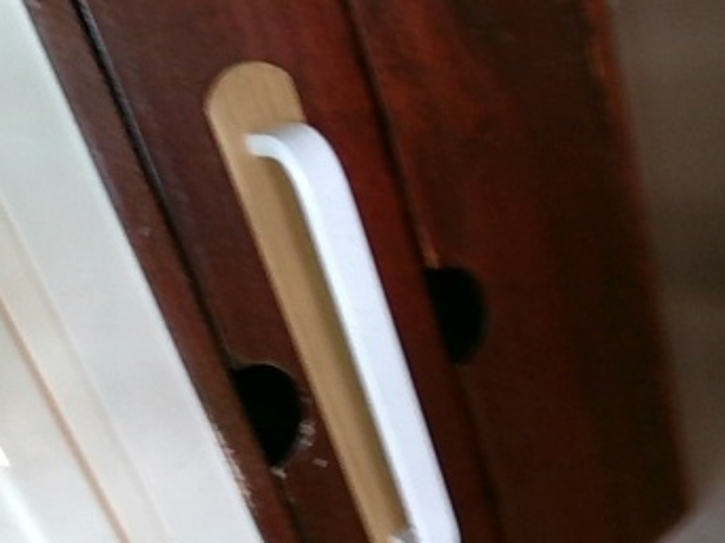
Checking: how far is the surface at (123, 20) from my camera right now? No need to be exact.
24 centimeters
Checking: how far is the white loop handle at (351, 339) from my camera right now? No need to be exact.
26 centimeters
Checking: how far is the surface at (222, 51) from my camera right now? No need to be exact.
26 centimeters
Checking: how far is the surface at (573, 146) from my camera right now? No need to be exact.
33 centimeters
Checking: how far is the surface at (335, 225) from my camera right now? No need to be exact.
25 centimeters
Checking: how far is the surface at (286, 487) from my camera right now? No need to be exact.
29 centimeters
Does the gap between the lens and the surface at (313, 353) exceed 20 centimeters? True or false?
true
